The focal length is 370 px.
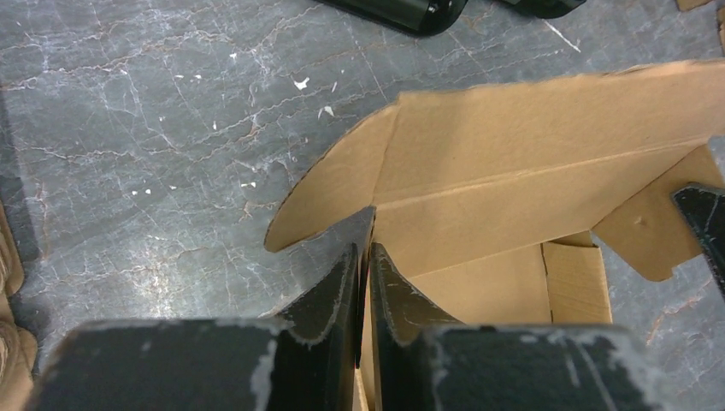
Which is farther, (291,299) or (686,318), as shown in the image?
(686,318)

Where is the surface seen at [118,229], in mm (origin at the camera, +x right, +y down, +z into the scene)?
(-146, 13, 214)

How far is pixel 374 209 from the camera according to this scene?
0.13 metres

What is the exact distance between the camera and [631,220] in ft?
0.68

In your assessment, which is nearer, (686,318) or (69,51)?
(69,51)

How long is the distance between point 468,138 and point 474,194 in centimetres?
3.7

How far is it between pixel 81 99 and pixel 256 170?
0.10 m

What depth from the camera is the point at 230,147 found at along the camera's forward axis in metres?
0.23

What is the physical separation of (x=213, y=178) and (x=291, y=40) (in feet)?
0.35

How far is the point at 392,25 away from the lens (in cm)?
26.6

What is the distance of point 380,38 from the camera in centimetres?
27.0

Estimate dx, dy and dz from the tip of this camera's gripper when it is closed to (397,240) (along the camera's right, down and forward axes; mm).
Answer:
(15, -4, 10)

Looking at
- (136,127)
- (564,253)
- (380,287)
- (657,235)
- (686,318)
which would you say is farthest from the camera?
(686,318)

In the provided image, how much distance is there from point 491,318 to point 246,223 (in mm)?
192

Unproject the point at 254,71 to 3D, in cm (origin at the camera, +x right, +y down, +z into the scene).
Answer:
(-7.5, -8.8, 24.1)

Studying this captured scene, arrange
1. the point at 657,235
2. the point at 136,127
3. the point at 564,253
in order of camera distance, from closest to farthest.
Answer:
the point at 657,235, the point at 136,127, the point at 564,253

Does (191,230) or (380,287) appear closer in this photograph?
(380,287)

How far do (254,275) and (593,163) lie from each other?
19.6 cm

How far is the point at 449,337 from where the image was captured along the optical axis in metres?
0.03

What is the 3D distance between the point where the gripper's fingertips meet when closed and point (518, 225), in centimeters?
8.7

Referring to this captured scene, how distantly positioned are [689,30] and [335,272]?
1.566ft

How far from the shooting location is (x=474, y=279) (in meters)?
0.28

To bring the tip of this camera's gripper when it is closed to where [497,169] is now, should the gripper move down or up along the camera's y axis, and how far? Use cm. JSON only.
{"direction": "up", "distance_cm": 3.2}

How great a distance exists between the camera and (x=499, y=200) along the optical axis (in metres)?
0.15

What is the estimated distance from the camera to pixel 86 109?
0.693 feet

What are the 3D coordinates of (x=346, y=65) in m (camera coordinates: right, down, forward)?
(-0.016, -0.100, 0.261)

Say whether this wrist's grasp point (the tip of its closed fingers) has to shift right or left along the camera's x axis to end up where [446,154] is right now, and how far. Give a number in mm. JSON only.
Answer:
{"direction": "right", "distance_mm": 27}
